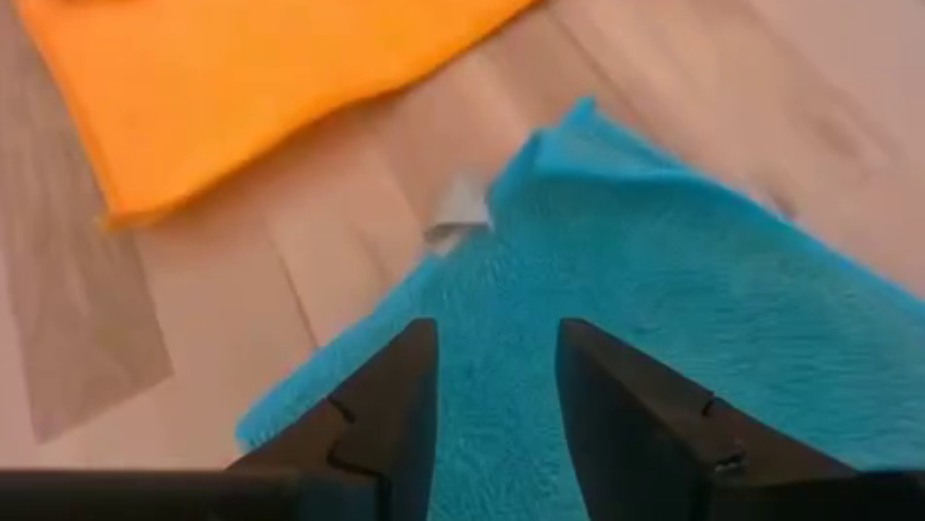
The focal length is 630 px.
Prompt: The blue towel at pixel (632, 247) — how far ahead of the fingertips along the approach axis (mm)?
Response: 71 millimeters

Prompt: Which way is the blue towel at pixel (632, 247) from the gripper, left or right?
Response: right

